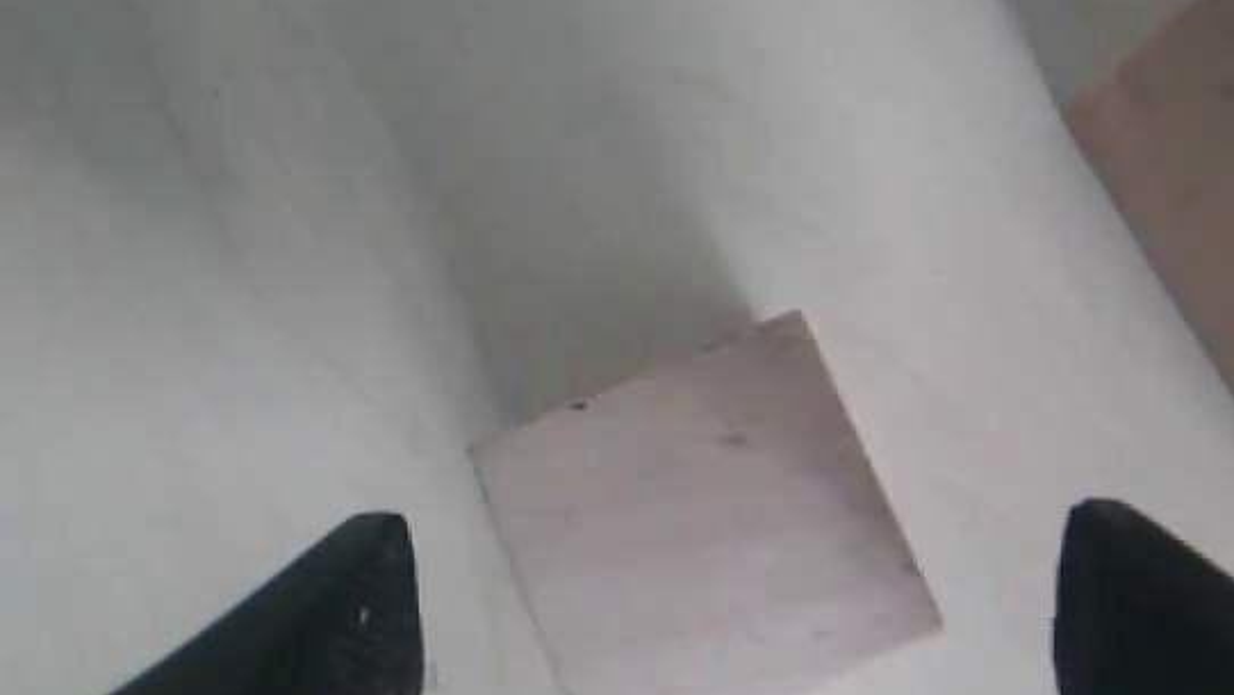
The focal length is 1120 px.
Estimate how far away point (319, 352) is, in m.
0.167
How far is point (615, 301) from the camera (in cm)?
16.9
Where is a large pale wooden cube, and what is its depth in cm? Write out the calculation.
Position in the image: (711, 559)
Edges: (534, 618), (871, 467)
Apparent span = sqrt((871 - 534)^2 + (618 - 467)^2) = 369 px
True span: about 4.0 cm
Depth = focal length * true span / apparent span = 1120 * 4.0 / 369 = 12.1 cm
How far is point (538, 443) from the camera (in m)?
0.122
